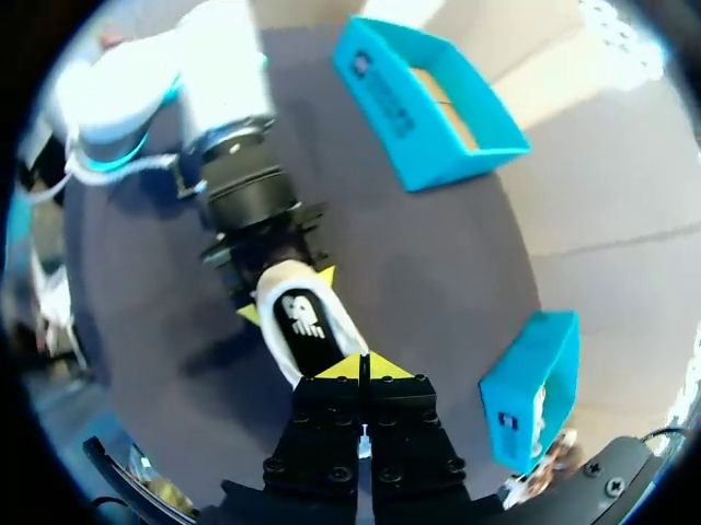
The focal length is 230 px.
hey which is further back, the spot at pixel (525, 231) or the spot at pixel (485, 119)
The spot at pixel (525, 231)

hey which is further back, the spot at pixel (207, 159) or the spot at pixel (397, 410)
The spot at pixel (207, 159)

hey which is further back, the spot at pixel (187, 168) or the spot at pixel (517, 226)
The spot at pixel (517, 226)

